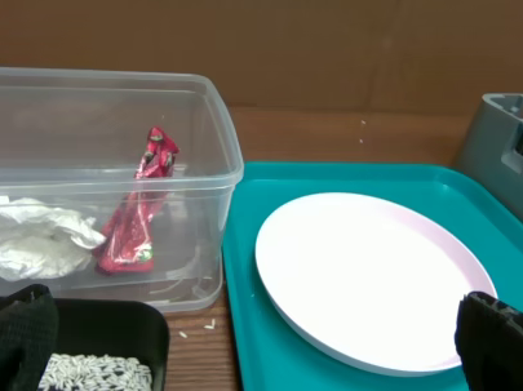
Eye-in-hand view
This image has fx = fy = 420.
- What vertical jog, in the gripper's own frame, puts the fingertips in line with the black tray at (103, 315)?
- 0.115 meters down.
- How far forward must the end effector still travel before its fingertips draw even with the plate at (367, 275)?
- 0.191 meters.
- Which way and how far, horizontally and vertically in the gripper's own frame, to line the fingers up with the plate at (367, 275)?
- 0.088 meters right and 0.159 meters down.
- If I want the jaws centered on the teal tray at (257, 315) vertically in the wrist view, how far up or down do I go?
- 0.159 meters down.
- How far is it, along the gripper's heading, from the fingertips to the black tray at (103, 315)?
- 0.107 meters.
